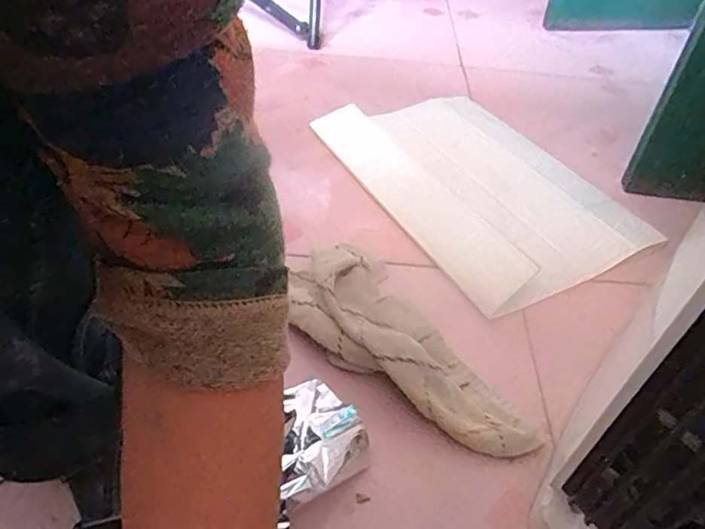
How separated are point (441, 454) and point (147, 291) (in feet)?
1.220

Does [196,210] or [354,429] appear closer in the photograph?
[196,210]

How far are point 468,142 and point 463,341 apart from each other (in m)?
0.365

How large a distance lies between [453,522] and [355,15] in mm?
1099

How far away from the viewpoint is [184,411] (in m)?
0.208

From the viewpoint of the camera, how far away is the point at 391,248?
2.302ft

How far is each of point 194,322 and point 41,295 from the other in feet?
0.416

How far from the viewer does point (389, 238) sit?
711 millimetres

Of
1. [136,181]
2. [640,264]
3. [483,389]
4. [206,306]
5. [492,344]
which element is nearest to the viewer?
[136,181]

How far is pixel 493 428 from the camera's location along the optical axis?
19.50 inches

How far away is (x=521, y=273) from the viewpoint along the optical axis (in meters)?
0.611

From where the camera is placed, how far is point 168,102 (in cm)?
17.1

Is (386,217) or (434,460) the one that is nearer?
(434,460)

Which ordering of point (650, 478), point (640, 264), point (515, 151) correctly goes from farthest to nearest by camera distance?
point (515, 151), point (640, 264), point (650, 478)

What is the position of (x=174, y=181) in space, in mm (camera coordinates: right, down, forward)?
(-60, -28, 184)

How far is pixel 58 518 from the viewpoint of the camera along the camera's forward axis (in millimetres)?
438

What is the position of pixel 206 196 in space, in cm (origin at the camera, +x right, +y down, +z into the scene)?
(-5.1, -2.4, 19.0)

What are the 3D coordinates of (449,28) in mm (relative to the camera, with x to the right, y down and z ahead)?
(209, -511, 1181)

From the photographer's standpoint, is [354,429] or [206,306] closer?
[206,306]

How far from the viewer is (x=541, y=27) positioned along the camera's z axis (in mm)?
1187

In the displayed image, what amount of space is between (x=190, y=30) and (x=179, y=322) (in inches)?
4.00

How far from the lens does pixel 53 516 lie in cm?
43.8
